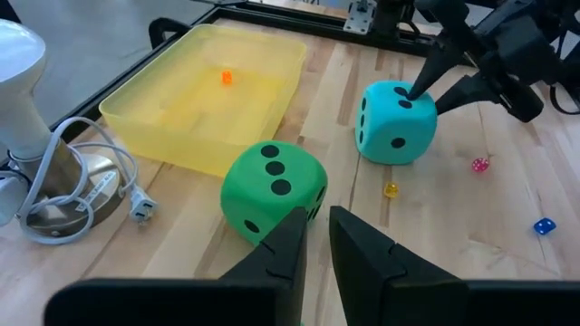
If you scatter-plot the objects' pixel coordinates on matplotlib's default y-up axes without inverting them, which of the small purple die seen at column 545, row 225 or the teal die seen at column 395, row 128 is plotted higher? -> The small purple die.
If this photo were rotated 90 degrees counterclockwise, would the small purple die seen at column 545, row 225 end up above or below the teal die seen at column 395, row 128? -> Above.
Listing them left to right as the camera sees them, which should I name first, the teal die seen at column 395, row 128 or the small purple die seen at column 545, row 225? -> The teal die.
